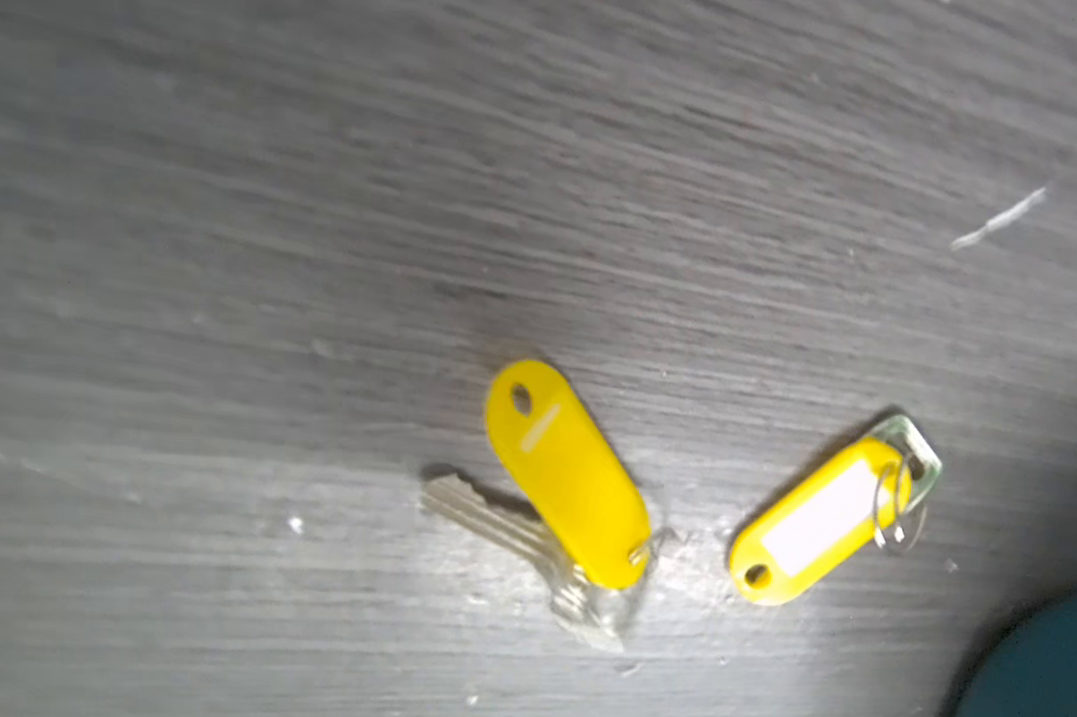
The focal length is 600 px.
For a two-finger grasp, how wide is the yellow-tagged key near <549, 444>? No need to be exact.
2 centimeters.
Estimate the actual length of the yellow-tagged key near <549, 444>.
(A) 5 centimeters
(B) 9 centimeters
A
